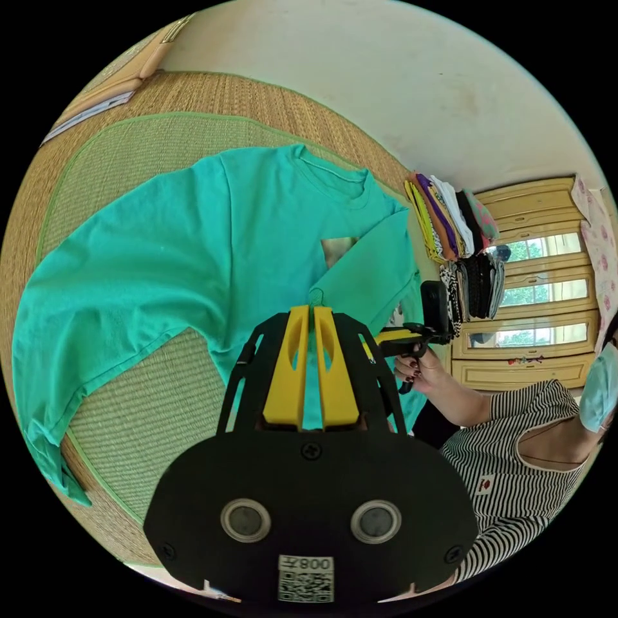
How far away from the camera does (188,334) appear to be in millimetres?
186

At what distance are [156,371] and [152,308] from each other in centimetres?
7.5

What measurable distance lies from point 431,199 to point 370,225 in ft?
1.868

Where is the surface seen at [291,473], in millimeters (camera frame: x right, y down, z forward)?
(-6, 47, 41)

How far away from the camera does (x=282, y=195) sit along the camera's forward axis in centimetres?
26.5

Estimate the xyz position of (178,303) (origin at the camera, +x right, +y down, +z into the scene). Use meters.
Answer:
(-0.140, -0.011, 0.158)

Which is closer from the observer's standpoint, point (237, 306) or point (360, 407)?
point (360, 407)

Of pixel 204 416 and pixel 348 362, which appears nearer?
pixel 348 362

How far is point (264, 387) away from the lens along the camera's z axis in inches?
2.81

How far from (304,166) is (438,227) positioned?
2.441ft

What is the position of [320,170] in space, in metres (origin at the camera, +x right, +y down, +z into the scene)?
(0.018, -0.317, 0.326)

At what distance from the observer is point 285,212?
0.270 metres

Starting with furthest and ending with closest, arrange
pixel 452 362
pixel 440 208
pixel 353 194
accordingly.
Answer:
pixel 452 362 → pixel 440 208 → pixel 353 194

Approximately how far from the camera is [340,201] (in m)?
0.357

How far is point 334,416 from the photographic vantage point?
0.203ft

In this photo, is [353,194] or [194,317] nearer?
[194,317]

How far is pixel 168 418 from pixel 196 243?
22.2cm

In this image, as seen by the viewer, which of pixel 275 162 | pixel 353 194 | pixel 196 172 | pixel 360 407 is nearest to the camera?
pixel 360 407

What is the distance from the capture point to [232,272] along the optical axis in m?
0.213

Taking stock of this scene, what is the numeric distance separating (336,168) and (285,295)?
35.5 cm

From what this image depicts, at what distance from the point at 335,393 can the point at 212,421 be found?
0.706 ft

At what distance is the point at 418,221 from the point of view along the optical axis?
2.385 ft

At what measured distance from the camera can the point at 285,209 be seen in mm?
270
